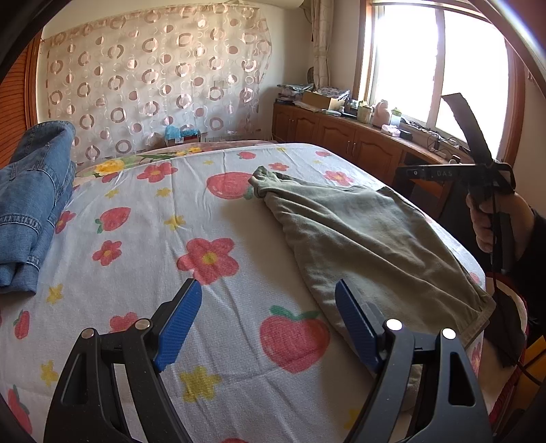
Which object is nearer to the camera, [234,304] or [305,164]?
[234,304]

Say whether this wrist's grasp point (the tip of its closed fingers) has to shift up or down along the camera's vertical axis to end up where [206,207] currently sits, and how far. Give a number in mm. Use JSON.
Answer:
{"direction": "up", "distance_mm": 62}

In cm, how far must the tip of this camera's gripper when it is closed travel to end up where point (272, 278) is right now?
4.6

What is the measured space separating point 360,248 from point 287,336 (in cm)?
10.6

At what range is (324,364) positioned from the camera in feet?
0.39

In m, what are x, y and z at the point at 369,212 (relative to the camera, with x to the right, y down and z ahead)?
(0.139, -0.025, 0.268)

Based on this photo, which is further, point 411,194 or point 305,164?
point 411,194

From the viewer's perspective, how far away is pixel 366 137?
1331 millimetres

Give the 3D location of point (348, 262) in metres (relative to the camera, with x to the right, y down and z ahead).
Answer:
(0.073, 0.029, 0.180)

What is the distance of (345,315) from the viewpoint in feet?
0.32

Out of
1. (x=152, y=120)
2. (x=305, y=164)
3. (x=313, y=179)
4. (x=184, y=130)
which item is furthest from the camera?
(x=184, y=130)

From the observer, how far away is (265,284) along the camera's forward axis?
17.0 cm

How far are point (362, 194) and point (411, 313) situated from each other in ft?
0.64

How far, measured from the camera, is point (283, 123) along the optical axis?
2.08 meters

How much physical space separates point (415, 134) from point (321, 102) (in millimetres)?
907

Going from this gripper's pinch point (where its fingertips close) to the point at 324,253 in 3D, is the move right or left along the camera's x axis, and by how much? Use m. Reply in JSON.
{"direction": "right", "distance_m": 0.050}

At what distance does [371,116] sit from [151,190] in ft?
6.29

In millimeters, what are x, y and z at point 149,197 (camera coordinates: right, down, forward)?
(-161, -45, 256)

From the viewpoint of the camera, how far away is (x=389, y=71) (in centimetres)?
134.6

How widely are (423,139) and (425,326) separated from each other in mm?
1723

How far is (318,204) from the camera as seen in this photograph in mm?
232

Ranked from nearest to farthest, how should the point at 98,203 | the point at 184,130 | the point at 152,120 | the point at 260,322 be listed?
the point at 260,322, the point at 98,203, the point at 152,120, the point at 184,130

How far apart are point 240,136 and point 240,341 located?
2.33m

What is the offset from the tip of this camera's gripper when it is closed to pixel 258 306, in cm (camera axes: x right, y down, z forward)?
(-0.6, 2.3, 2.2)

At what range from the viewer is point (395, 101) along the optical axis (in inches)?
57.35

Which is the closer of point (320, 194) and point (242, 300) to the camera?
point (242, 300)

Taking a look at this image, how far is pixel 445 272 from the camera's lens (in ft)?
0.58
